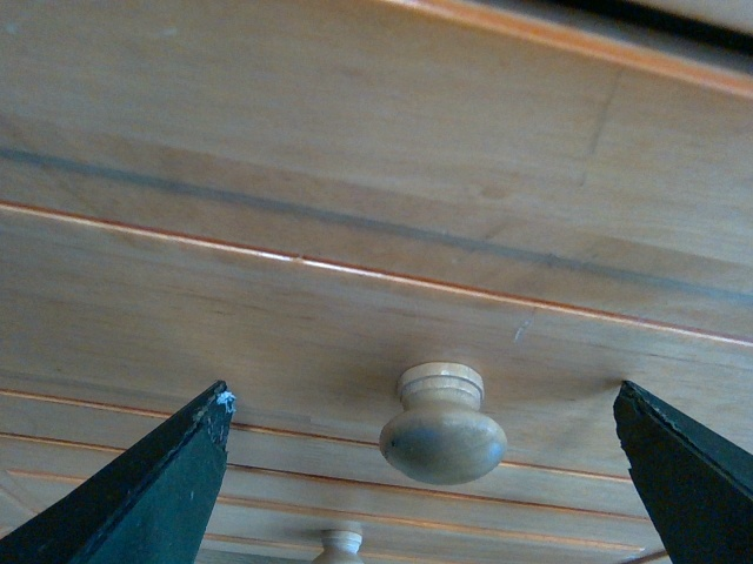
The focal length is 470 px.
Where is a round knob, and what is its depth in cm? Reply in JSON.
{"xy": [444, 427], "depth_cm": 8.6}
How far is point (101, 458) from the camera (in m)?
0.154
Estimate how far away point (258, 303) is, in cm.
8.7
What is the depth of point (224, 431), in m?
0.093
